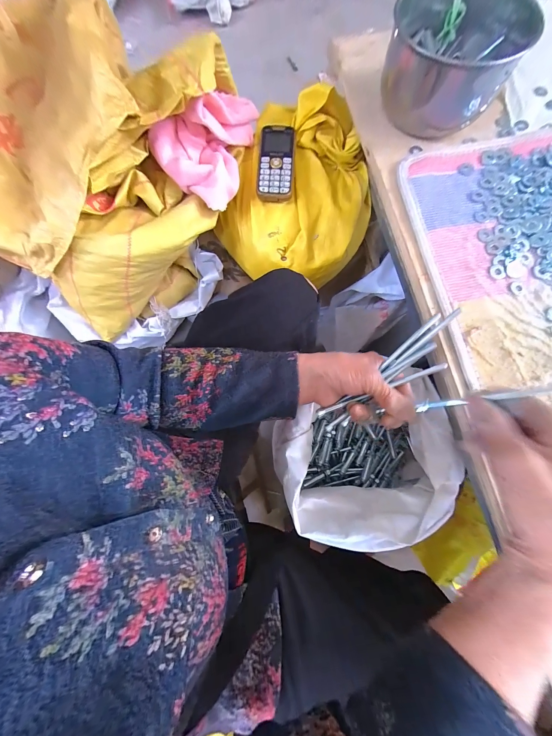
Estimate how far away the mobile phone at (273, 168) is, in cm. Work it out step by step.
Edges: (278, 126), (273, 202)
Physical span across the line of sight ~ 12.8 cm
Span in the image = sqrt((278 - 273)**2 + (202 - 126)**2) = 76 px
Focal length ~ 260 px
Distance from the camera = focal length * physical span / span in the image = 260 * 12.8 / 76 = 43.8 cm
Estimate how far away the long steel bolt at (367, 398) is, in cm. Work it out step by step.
Edges: (317, 416), (447, 364)
Physical span across the line of sight ~ 15.5 cm
Span in the image = sqrt((447 - 317)**2 + (416 - 364)**2) = 140 px
Distance from the camera = focal length * physical span / span in the image = 260 * 15.5 / 140 = 28.8 cm
